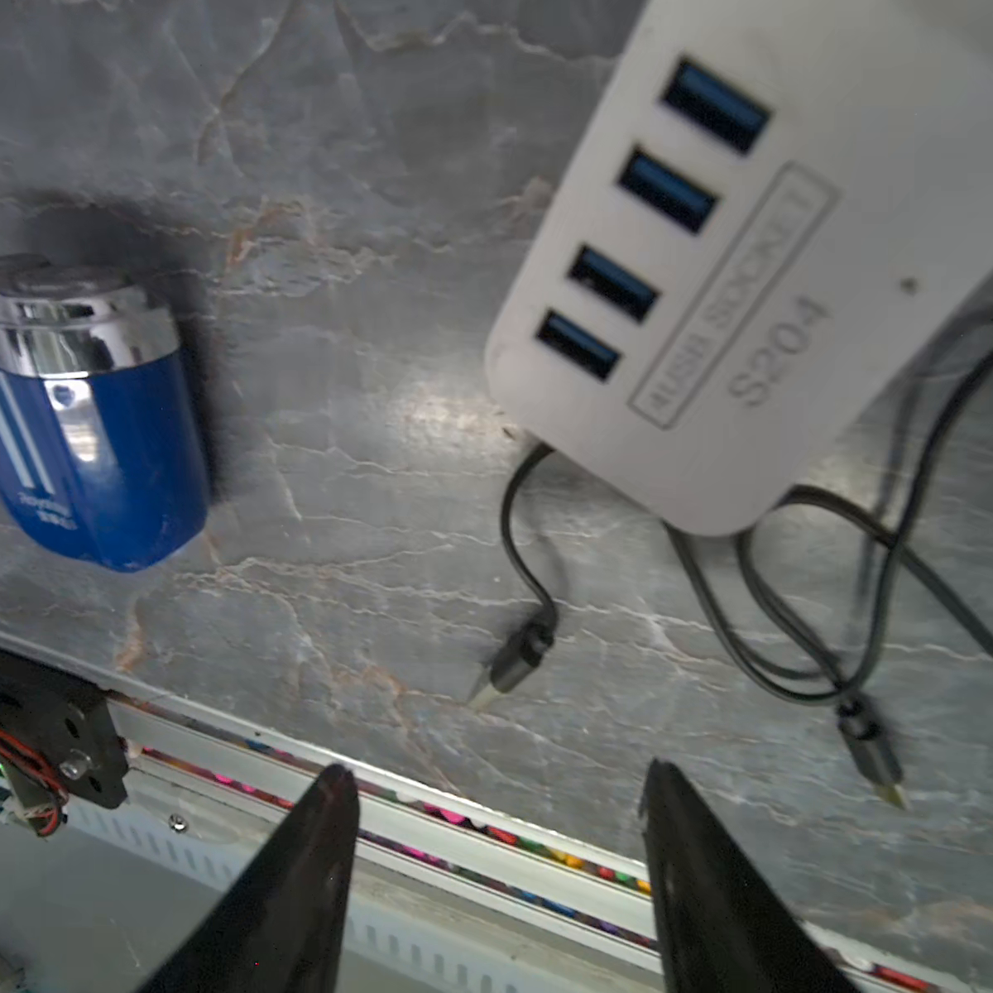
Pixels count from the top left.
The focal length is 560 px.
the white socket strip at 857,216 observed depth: 6.8 cm
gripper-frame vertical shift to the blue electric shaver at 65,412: Up: 4.7 cm
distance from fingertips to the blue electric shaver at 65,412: 11.5 cm
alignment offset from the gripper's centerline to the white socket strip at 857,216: Right: 4.3 cm / up: 8.5 cm
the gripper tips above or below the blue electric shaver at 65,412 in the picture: Below
